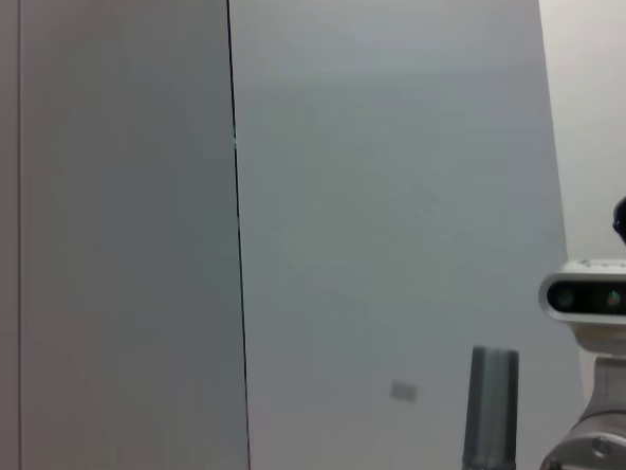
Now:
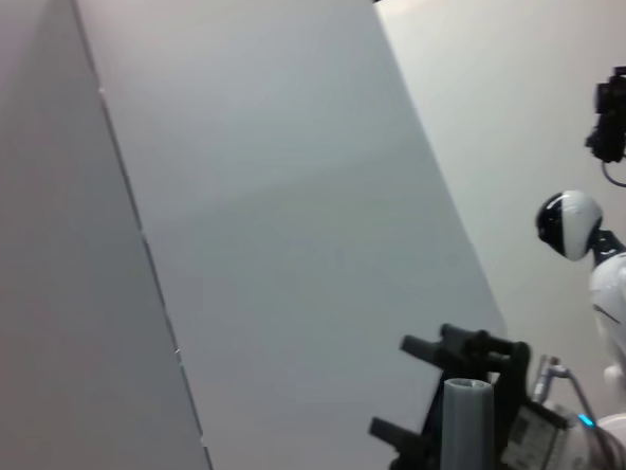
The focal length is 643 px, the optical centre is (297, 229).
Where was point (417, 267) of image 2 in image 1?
[495, 194]
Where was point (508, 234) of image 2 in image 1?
[580, 219]
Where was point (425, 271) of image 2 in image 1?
[503, 201]
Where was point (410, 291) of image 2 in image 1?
[481, 216]
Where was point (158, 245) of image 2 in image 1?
[244, 106]
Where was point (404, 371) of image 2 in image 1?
[451, 290]
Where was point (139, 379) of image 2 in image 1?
[198, 221]
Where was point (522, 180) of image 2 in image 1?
[613, 169]
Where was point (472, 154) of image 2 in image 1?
[569, 128]
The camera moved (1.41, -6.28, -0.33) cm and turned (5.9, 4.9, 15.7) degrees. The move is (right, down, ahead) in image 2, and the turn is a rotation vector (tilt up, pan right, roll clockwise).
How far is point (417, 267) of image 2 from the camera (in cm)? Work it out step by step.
Match in image 1: (495, 194)
Lens distortion: small
With the camera's turn undone = (495, 194) rotated by (-5.9, -4.9, -15.7) degrees = (429, 216)
Disparity in y = 216 - 267 = -51 px
Pixels from centre = 216 - 229 = -13 px
Depth = (focal length × move down - pixels from centre × move ahead) / disparity = (643 × (-6.28) - (-13) × (-0.33)) / (-51) = (-4038.04 - 4.29) / (-51) = -4042.33 / (-51) = 79.3 cm
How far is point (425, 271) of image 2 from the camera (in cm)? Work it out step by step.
Match in image 1: (503, 201)
Lens distortion: small
With the camera's turn undone = (503, 201) rotated by (-5.9, -4.9, -15.7) degrees = (438, 220)
Disparity in y = 220 - 271 = -51 px
Pixels from centre = 220 - 229 = -9 px
Depth = (focal length × move down - pixels from centre × move ahead) / disparity = (643 × (-6.28) - (-9) × (-0.33)) / (-51) = (-4038.04 - 2.97) / (-51) = -4041.01 / (-51) = 79.2 cm
